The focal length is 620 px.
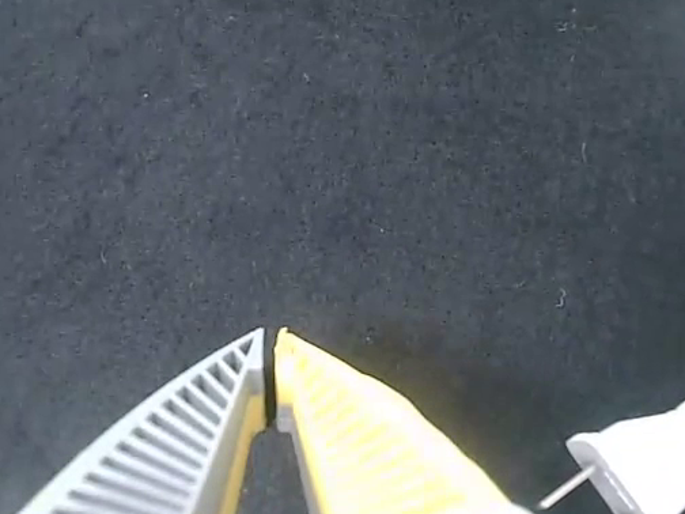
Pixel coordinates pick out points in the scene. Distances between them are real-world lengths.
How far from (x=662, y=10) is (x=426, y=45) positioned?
0.063 m

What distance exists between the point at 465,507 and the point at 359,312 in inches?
2.94

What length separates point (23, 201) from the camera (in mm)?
165

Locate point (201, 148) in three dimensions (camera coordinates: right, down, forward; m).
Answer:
(-0.038, -0.030, 0.166)

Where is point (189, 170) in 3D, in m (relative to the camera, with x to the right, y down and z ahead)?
(-0.041, -0.023, 0.165)

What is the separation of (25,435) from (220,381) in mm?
70

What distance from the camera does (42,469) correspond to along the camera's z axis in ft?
0.485

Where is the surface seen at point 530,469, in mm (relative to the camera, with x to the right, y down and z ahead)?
(42, 48, 144)

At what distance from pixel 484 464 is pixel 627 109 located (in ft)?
0.316

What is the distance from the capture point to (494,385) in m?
0.149

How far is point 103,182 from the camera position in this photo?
165 millimetres

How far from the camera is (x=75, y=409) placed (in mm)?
151

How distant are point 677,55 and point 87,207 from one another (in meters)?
0.162

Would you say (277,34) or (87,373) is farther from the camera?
(277,34)

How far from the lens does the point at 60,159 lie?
0.549ft

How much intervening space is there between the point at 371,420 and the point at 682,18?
142 millimetres

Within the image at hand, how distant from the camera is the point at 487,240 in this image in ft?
0.516

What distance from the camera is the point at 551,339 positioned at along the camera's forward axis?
151mm

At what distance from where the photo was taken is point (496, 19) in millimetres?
172

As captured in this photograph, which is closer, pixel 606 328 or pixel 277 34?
pixel 606 328
